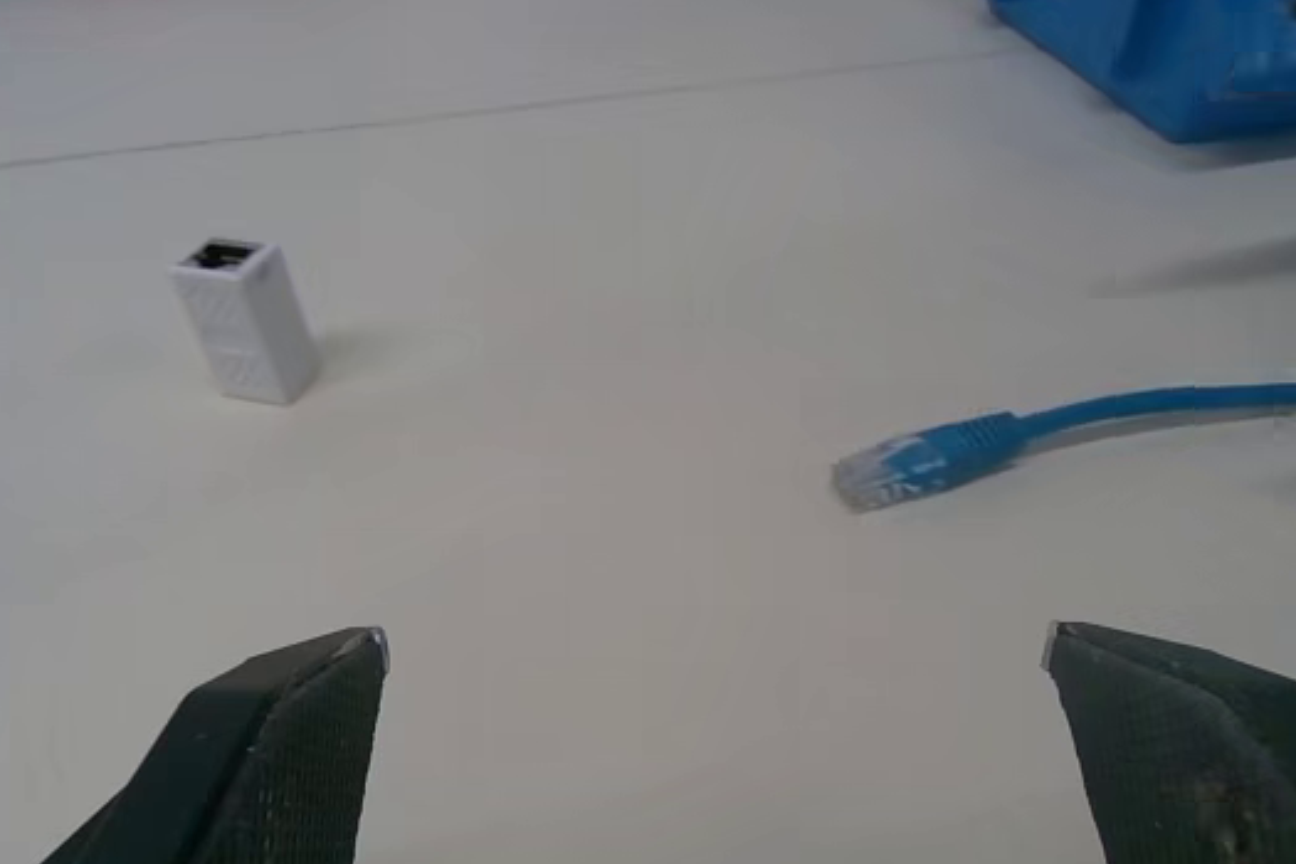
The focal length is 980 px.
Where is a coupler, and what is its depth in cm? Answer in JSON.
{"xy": [248, 317], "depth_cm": 21.9}
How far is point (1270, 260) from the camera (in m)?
0.26
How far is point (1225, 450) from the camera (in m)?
0.21
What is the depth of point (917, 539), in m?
0.19
